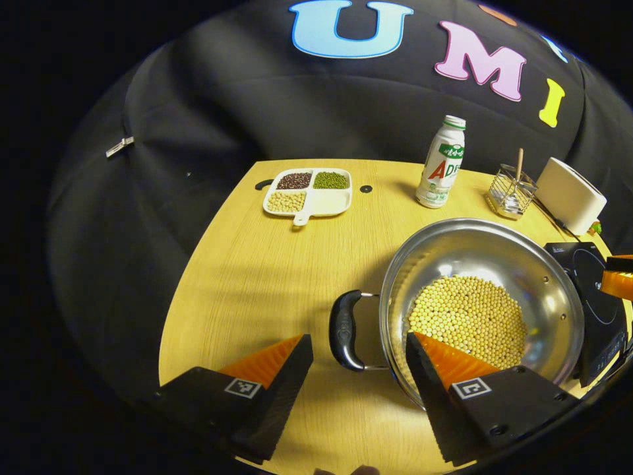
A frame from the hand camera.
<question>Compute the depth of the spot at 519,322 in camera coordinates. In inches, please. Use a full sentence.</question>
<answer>The photo places the spot at 519,322 at a depth of 6.4 inches.</answer>
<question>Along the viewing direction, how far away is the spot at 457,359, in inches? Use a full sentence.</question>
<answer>The photo places the spot at 457,359 at a depth of 3.2 inches.</answer>
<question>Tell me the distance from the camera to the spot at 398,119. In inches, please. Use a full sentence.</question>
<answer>Seen from the camera, the spot at 398,119 lies at a depth of 18.2 inches.</answer>
